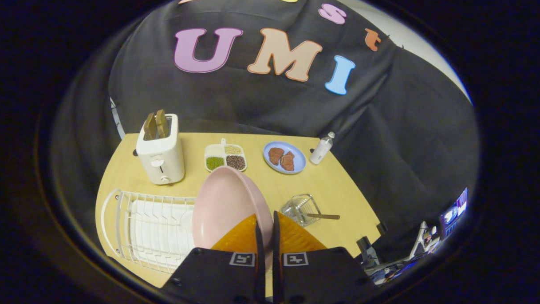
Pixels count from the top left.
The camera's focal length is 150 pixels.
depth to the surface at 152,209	33 centimeters
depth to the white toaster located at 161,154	33 centimeters
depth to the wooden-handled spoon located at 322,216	35 centimeters
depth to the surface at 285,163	67 centimeters
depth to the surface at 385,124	85 centimeters
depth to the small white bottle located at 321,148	69 centimeters
